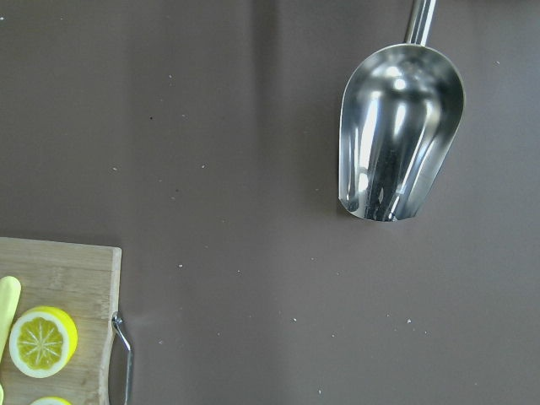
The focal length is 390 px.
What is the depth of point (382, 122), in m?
0.332
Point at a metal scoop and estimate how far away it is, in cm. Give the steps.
Pixel: (403, 97)
Opposite edges: (361, 217), (426, 39)
Span in pixels = √((426 − 361)² + (217 − 39)²) = 189 px
Real span ≈ 15.4 cm
Depth = focal length × real span ÷ span in pixels = 390 × 15.4 ÷ 189 = 31.8 cm
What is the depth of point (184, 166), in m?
0.371
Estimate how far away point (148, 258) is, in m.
0.371
